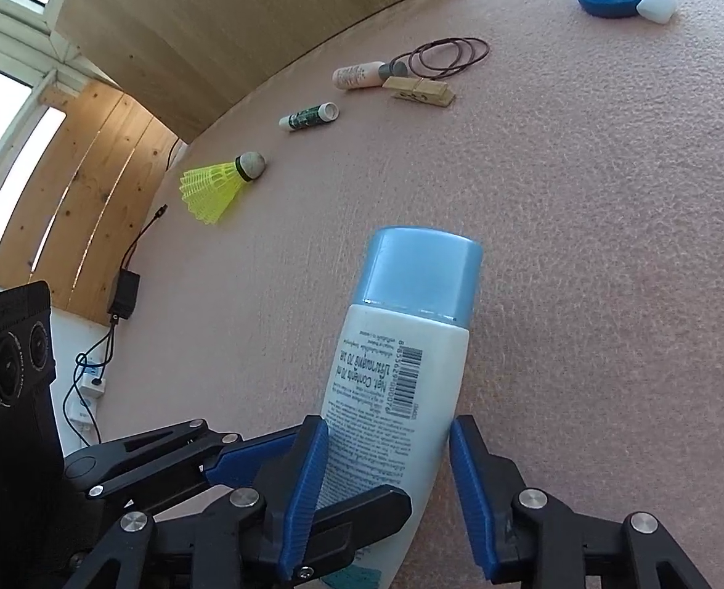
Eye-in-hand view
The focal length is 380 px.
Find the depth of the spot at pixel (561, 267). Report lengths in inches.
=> Approx. 5.3 in
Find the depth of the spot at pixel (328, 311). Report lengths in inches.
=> Approx. 8.3 in
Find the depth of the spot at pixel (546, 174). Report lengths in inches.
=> Approx. 6.0 in
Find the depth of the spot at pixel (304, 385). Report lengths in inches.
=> Approx. 8.0 in
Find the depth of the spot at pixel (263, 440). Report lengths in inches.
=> Approx. 5.3 in
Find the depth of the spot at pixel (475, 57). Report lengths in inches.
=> Approx. 8.3 in
